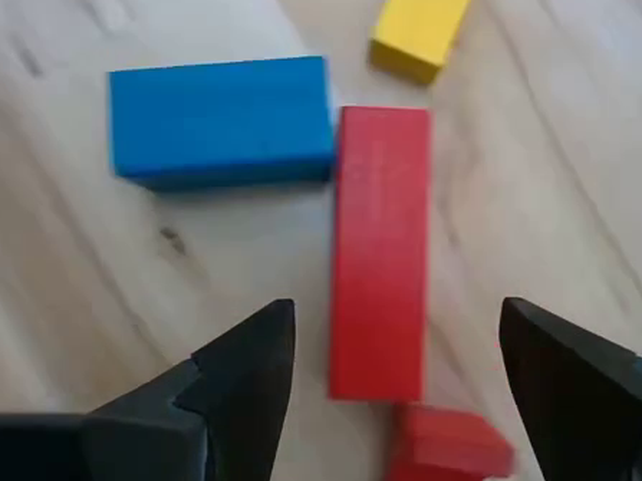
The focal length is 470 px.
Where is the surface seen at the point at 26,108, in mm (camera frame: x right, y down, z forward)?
(-98, -44, 160)

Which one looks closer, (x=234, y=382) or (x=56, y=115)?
(x=234, y=382)

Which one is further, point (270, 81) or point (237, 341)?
point (270, 81)

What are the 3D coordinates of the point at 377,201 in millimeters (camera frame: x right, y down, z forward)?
(17, -12, 141)

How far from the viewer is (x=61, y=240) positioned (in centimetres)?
15.7

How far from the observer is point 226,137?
12.9cm

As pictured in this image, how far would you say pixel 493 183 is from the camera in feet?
0.512

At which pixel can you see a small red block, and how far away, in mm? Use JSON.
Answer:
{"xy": [450, 447], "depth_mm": 123}

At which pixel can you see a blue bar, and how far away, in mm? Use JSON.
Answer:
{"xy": [220, 119], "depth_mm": 130}

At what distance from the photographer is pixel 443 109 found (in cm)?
15.8

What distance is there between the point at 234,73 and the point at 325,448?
119 millimetres

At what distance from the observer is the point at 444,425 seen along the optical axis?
13.4cm

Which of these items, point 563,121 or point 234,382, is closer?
point 234,382

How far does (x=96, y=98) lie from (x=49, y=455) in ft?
0.491

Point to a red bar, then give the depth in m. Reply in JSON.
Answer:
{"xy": [379, 246], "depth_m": 0.141}

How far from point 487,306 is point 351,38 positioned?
4.06 inches

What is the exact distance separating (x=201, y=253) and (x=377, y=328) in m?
0.063

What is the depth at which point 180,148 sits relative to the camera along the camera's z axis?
0.129 m

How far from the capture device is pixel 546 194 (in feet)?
0.510

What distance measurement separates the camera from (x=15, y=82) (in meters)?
0.161
